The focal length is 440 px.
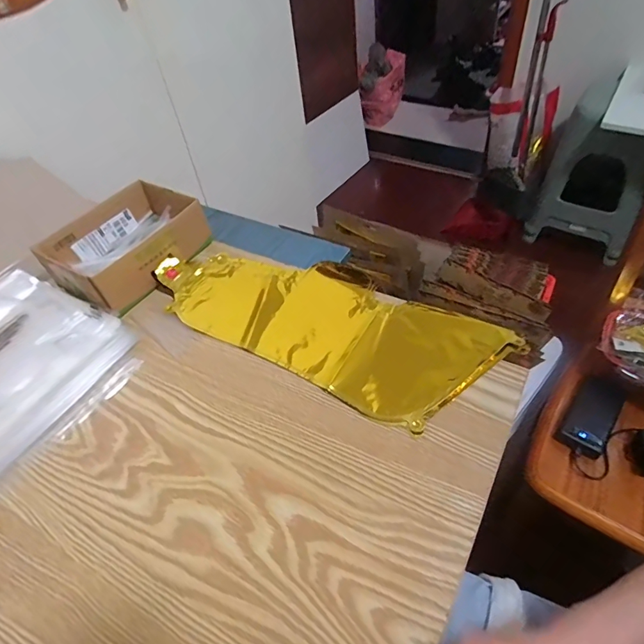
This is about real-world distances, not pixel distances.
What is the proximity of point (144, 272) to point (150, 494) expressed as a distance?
0.300 metres

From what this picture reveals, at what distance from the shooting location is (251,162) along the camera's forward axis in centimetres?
164.5

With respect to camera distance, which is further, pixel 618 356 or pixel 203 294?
pixel 618 356

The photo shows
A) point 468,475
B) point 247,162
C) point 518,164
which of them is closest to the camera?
point 468,475

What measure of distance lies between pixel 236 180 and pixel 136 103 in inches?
29.09

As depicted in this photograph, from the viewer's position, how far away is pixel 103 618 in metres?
0.350

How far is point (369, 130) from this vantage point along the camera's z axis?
2.707 m

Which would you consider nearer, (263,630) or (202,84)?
(263,630)

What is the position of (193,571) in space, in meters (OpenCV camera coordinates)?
(-0.105, 0.206, 0.363)

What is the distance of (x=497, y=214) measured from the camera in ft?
6.663

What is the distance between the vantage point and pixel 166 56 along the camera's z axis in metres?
1.395

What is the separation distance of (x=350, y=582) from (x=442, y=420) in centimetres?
16.9

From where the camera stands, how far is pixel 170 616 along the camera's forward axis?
34.4 centimetres

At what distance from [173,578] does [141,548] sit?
0.042 meters

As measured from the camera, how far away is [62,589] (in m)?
0.367

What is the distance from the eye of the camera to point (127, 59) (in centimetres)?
90.2

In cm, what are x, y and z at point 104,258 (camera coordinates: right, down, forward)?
(-31.3, -9.1, 64.7)

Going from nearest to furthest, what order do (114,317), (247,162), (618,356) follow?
1. (114,317)
2. (618,356)
3. (247,162)

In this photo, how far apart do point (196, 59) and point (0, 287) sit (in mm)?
1104

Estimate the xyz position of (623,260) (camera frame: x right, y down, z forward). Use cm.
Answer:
(130.4, -26.5, 183.9)

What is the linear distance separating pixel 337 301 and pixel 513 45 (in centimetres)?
173.2

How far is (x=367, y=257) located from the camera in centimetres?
79.5

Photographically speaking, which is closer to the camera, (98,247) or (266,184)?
(98,247)
